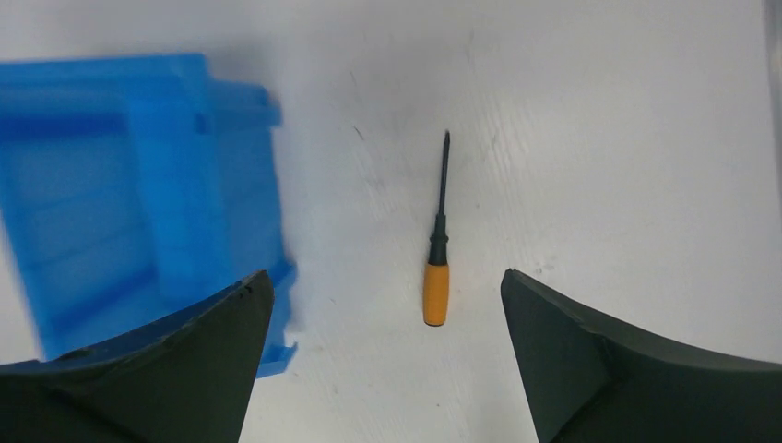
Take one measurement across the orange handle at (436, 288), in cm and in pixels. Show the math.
Physical span ≈ 5.4 cm
Edge pixels: (436, 266), (436, 325)
Span in the image = 325 − 266 = 59 px
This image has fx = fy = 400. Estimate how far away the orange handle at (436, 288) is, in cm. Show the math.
Distance from the camera = focal length × physical span / span in the image = 400 × 5.4 / 59 = 36.6 cm
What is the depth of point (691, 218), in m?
0.320
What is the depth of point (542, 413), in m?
0.103
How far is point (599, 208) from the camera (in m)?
0.326
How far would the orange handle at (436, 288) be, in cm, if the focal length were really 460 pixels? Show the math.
Distance from the camera = focal length × physical span / span in the image = 460 × 5.4 / 59 = 42.1 cm
